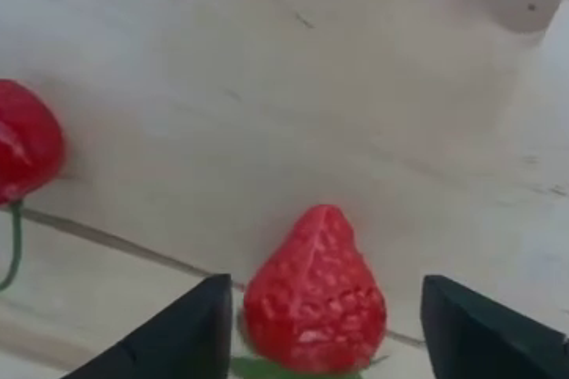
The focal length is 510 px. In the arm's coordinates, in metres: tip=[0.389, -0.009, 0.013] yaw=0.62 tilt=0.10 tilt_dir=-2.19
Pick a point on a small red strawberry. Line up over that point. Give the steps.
Small red strawberry: pixel (315, 313)
Spot straight below the gripper: (341, 298)
Offset right in the image: about -0.004 m
Offset up in the image: about 0.001 m
Image right, in the arm's axes = (cos(yaw), sin(yaw)) = (cos(0.62), sin(0.62)) = (0.814, 0.581)
Image up, in the arm's axes = (-sin(yaw), cos(yaw)) = (-0.581, 0.814)
Move = offset right * image right + offset up * image up = -0.004 * (0.814, 0.581) + 0.001 * (-0.581, 0.814) = (-0.004, -0.002) m
Goal = tip + move = (0.389, -0.009) + (-0.004, -0.002) = (0.385, -0.011) m
Length of the move = sqrt((-0.004)^2 + (-0.002)^2) = 0.004 m
Already lined up (within 0.02 m)? 0.004 < 0.02, so yes
